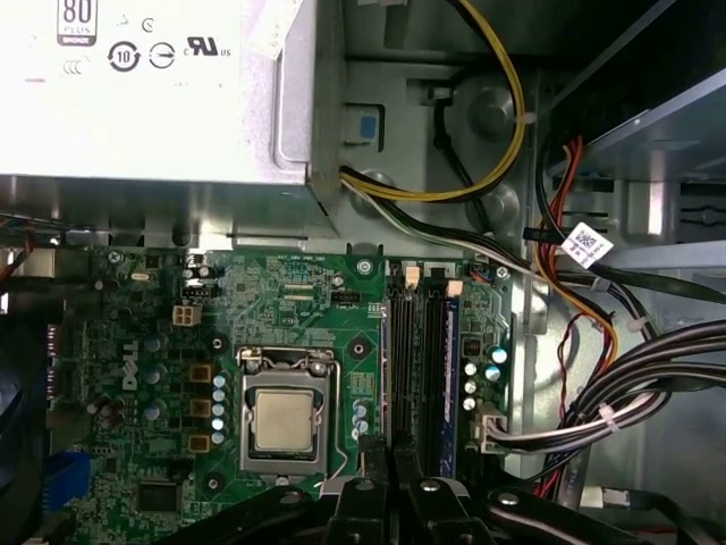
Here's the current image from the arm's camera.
[request] To slide the dark-blue ram @ 450,380 toward the processor @ 285,417, which way do I push it, right or left, from the camera's view?
[reply] Left.
[request] Suppose the image were accidentally flipped horizontally. Would the dark-blue ram @ 450,380 then show up to the left or right of the grey power supply @ 146,103?
[reply] Left.
[request] Moving your eyes upward from the bottom of the picture, which do you hit first: the grey power supply @ 146,103 or the dark-blue ram @ 450,380?
[reply] The dark-blue ram.
[request] To get the grey power supply @ 146,103 out of the picture by the longest sideways route, do I slide it left or right?
[reply] Right.
[request] Suppose a depth sensor's output is colored so far things are bright and near things are dark. Which of the processor @ 285,417 or the grey power supply @ 146,103 shows up brighter?
[reply] The processor.
